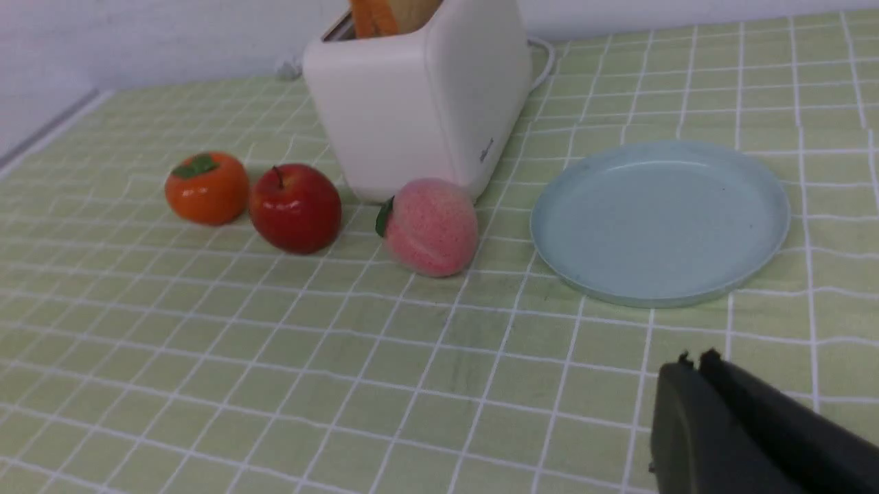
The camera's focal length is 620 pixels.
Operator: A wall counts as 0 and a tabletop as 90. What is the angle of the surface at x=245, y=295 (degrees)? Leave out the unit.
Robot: 90
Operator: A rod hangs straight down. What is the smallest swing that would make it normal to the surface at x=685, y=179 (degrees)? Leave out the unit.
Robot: 3
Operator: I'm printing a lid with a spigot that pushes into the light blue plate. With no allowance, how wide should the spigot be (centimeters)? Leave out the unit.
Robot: 17.6
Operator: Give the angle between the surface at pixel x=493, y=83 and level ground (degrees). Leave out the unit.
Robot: 88
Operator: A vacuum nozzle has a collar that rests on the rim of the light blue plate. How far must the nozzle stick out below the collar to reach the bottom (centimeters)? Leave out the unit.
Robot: 1.4
